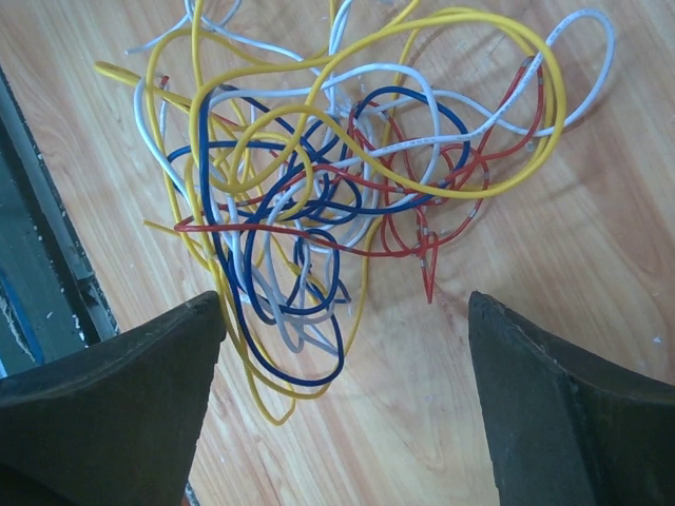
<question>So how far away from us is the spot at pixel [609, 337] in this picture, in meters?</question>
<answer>0.136 m</answer>
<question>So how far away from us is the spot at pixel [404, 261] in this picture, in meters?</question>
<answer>0.169 m</answer>
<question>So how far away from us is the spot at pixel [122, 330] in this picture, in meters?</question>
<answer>0.278 m</answer>
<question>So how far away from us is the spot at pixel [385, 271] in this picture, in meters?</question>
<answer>0.174 m</answer>
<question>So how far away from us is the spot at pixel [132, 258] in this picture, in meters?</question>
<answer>0.258 m</answer>
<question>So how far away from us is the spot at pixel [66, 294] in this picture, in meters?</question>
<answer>0.304 m</answer>
